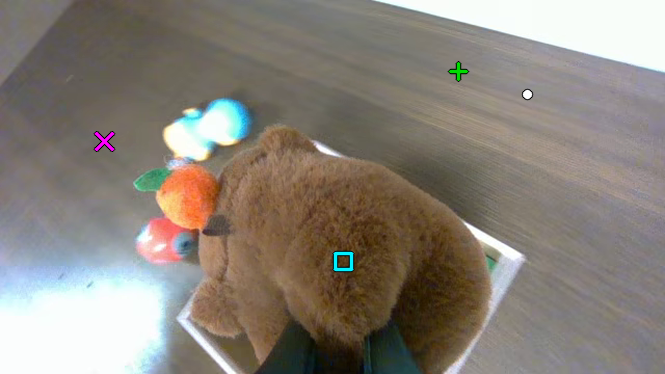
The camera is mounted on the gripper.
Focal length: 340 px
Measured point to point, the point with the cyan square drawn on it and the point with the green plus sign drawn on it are 39.7 cm apart.
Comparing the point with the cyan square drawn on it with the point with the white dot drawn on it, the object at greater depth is the point with the white dot drawn on it.
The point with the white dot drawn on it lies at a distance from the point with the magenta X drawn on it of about 60.4 cm.
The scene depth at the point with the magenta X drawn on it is 53.5 cm.
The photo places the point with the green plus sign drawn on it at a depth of 40.8 cm.
